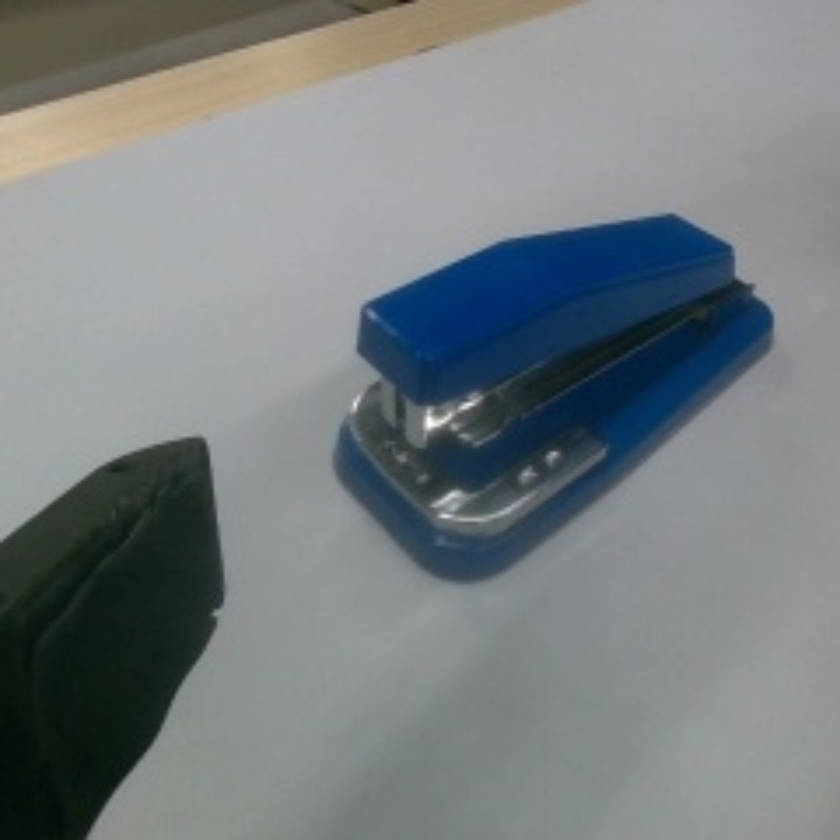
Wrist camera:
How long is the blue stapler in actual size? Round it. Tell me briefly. It comes to about 5 inches.
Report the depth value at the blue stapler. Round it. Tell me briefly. Close to 7 inches.
